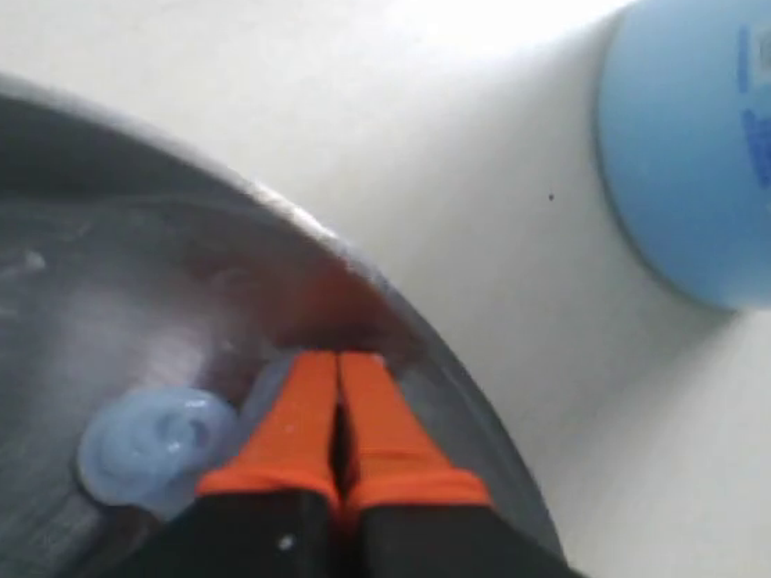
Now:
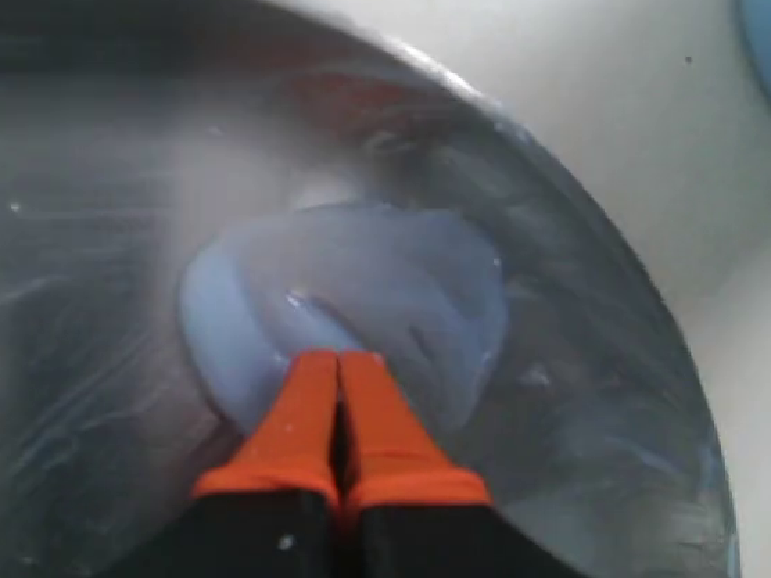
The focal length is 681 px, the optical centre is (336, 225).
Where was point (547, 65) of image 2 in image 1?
[406, 201]
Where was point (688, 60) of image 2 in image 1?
[551, 197]
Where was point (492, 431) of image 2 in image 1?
out of view
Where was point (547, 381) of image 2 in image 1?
hidden
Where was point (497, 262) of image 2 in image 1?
hidden
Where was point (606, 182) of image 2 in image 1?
[469, 322]
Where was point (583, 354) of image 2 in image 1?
hidden
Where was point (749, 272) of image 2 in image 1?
[616, 413]
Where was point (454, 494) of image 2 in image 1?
on the gripper
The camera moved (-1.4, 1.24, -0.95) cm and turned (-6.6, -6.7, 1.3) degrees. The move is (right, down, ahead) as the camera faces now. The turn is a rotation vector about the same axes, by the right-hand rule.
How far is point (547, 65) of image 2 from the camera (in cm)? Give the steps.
Match in image 1: (406, 201)
Lens distortion: small
With the camera's turn undone = (406, 201) rotated by (6.6, 6.7, -1.3) degrees = (488, 118)
Parallax in x = 488 - 547 = -59 px
Pixels from centre = 488 - 336 = 152 px
Depth = (focal length · move right - pixels from centre · move ahead) / parallax = (681 · (-1.4) - 152 · (-0.95)) / (-59) = (-953.4 - (-144.4)) / (-59) = -809 / (-59) = 13.7 cm
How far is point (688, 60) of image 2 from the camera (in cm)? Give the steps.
Match in image 1: (551, 197)
Lens distortion: small
With the camera's turn undone = (551, 197) rotated by (6.6, 6.7, -1.3) degrees = (644, 108)
Parallax in y = 108 - 60 = 48 px
Pixels from centre = 108 - 225 = -117 px
Depth = (focal length · move down - pixels from centre · move ahead) / parallax = (681 · 1.24 - (-117) · (-0.95)) / 48 = (844.44 - 111.15) / 48 = 733.29 / 48 = 15.3 cm
